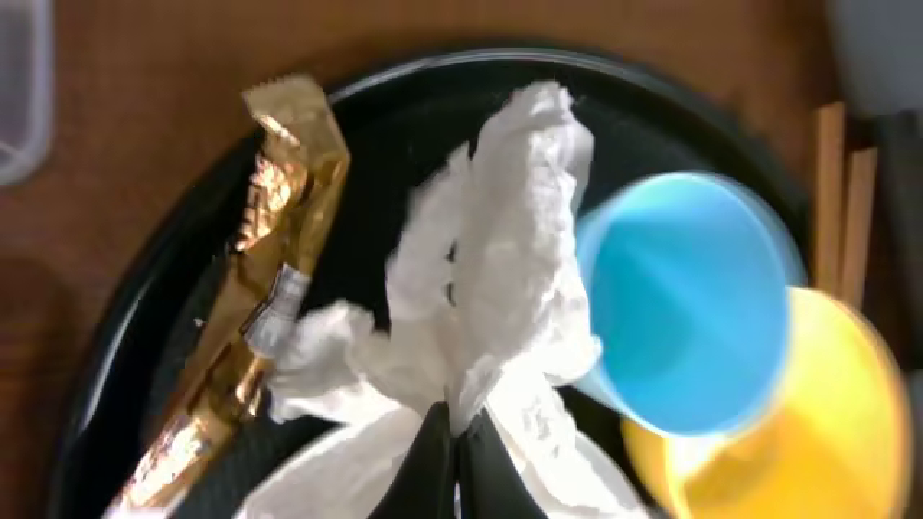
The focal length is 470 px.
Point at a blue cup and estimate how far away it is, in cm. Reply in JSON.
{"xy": [690, 265], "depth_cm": 16.9}
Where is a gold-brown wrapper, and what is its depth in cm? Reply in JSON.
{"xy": [303, 160], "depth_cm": 15.5}
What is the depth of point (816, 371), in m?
0.221
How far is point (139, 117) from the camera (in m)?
0.179
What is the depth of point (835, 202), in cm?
23.5
